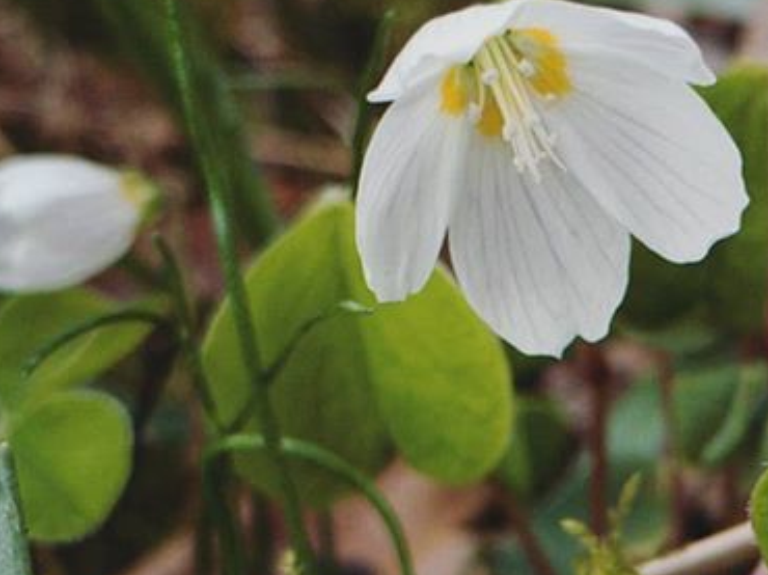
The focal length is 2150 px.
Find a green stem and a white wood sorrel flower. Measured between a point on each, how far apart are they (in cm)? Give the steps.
Green stem: pixel (235, 281), depth ≈ 11.6 cm
White wood sorrel flower: pixel (542, 165), depth ≈ 12.1 cm
Gap across the image ≈ 1.8 cm
Depth gap = 12.1 - 11.6 = 0.5 cm
Straight-line distance = √(gap across the image² + depth gap²) = √(1.8² + 0.5²) = 1.9 cm
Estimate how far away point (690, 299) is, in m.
0.137
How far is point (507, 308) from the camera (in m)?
0.117
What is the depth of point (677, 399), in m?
0.150
